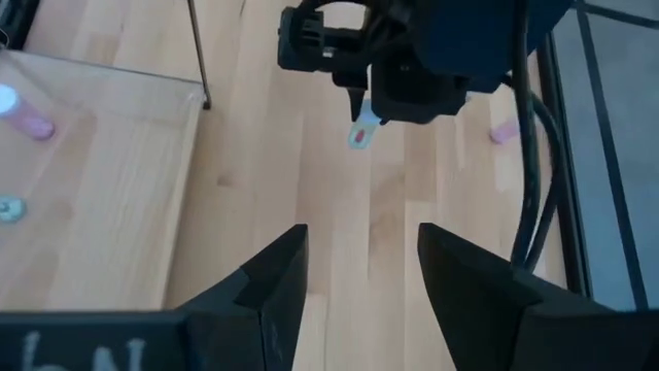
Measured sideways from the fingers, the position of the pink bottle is 271 mm left.
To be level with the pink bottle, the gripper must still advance 185 mm.
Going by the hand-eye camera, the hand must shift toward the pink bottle up.
